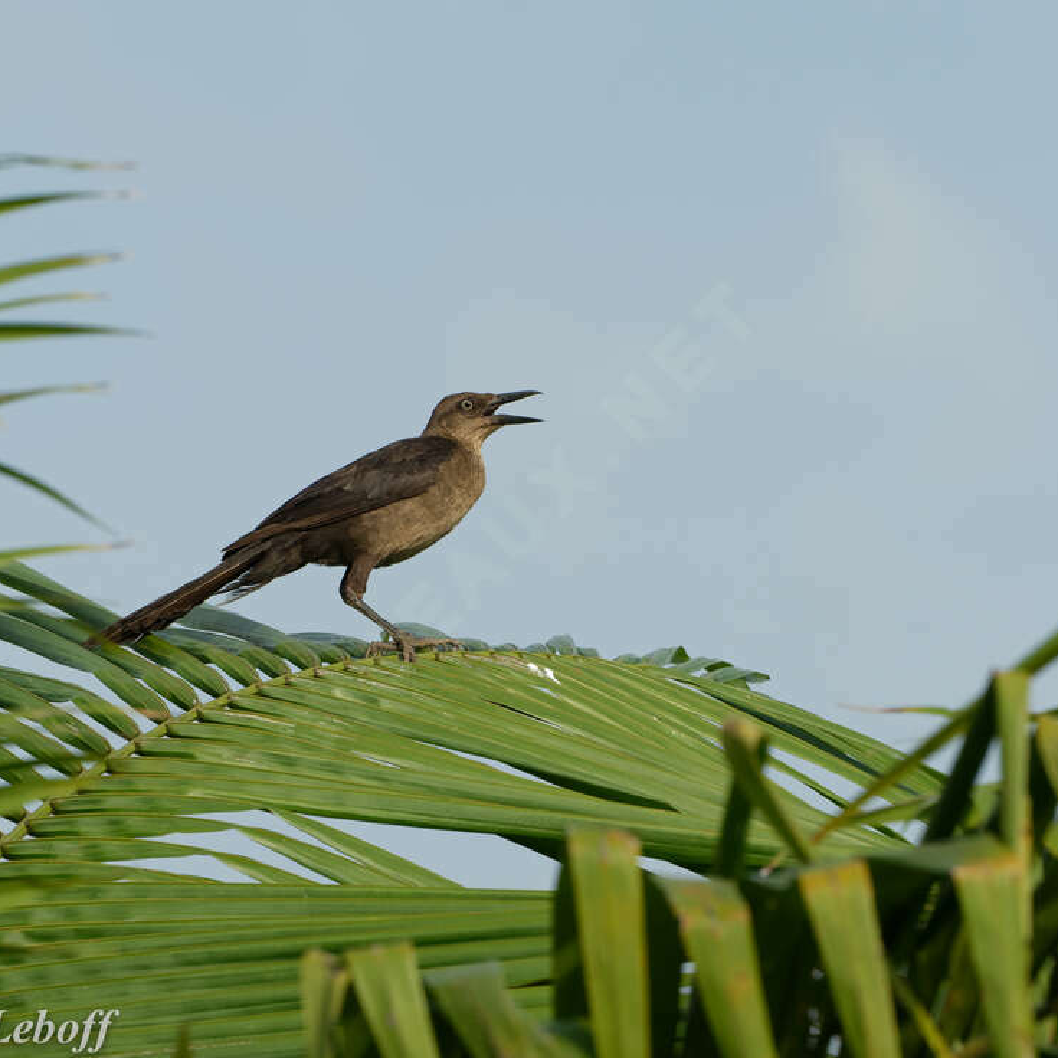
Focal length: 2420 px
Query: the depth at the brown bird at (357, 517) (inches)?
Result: It's about 57.1in away.
